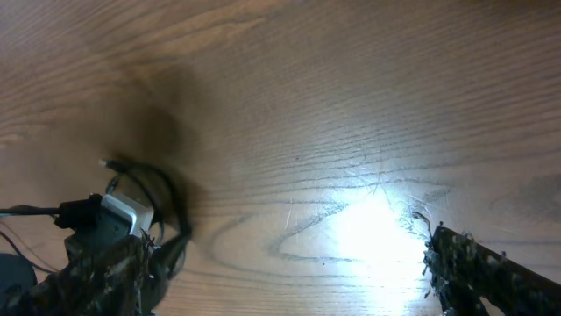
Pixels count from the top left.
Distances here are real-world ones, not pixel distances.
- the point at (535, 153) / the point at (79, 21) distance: 0.466 meters
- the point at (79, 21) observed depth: 0.333 meters
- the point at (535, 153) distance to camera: 0.200 meters
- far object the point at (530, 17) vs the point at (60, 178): the point at (60, 178)
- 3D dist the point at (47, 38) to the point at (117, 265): 0.420 meters
